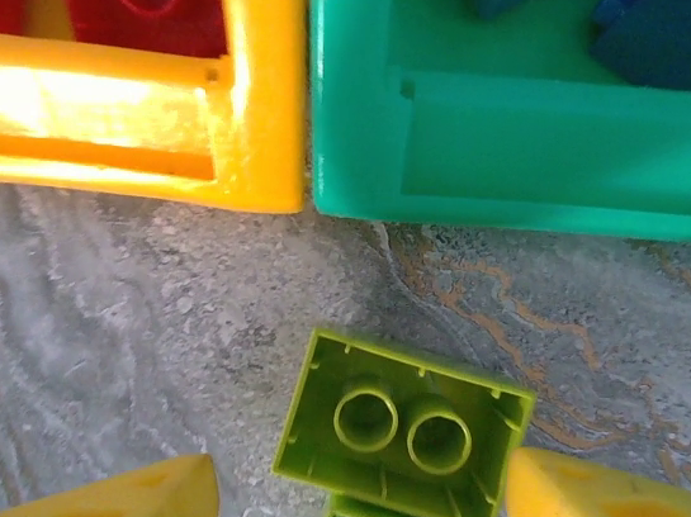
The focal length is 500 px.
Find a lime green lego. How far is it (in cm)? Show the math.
Position in the image: (378, 427)
Opposite edges: (382, 505), (426, 357)
Size in the image = √((426 − 382)² + (505 − 357)²) = 154 px
True size ≈ 3.2 cm
Distance from the camera = focal length × true size / size in the image = 500 × 3.2 / 154 = 10.4 cm
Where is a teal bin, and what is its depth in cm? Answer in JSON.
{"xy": [454, 117], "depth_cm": 7.6}
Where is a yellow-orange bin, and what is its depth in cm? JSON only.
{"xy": [55, 110], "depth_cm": 8.2}
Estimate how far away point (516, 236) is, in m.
0.123
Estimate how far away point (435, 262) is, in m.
0.124
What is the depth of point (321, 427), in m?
0.111
